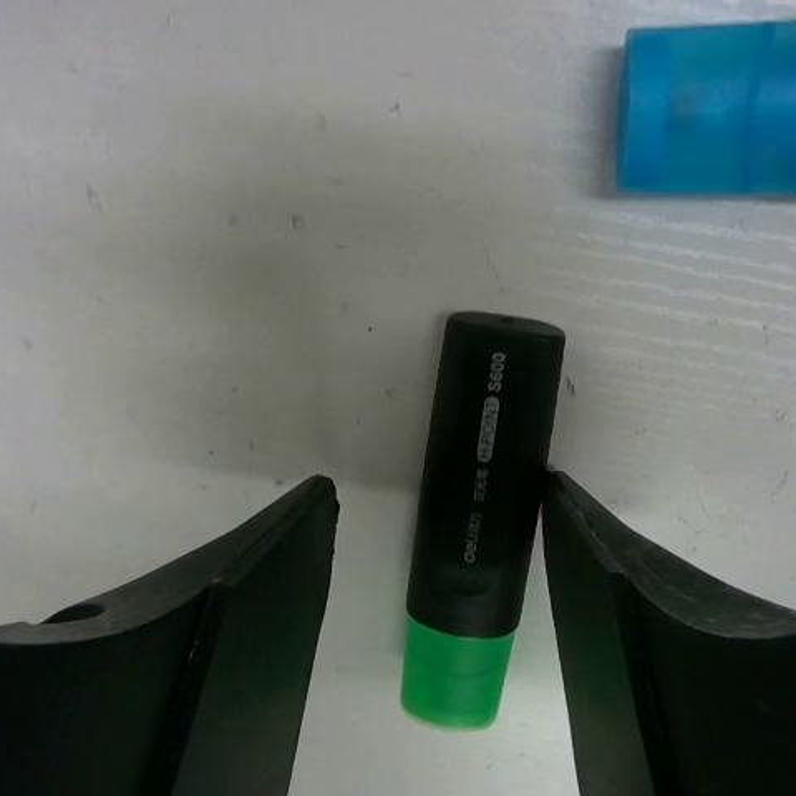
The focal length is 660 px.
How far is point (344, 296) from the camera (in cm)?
13.6
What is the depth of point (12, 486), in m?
0.167
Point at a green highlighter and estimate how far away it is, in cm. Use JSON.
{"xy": [499, 364], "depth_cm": 12.7}
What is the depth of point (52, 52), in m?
0.122
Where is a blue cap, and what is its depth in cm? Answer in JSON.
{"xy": [732, 108], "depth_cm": 10.0}
